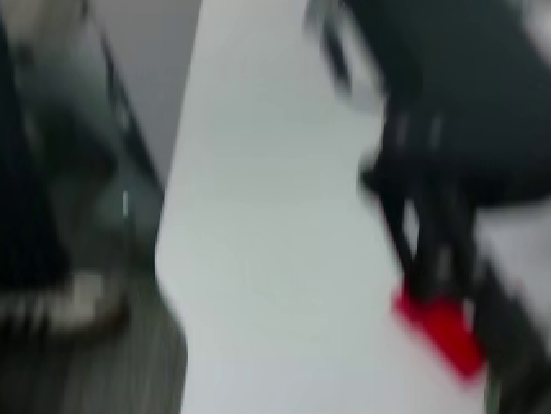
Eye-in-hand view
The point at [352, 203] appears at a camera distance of 472 millimetres.
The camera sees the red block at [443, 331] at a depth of 403 millimetres.
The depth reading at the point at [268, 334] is 433 millimetres.
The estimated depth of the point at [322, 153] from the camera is 498 millimetres.
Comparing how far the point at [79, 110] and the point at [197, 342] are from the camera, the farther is the point at [79, 110].
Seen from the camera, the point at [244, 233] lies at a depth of 475 millimetres.
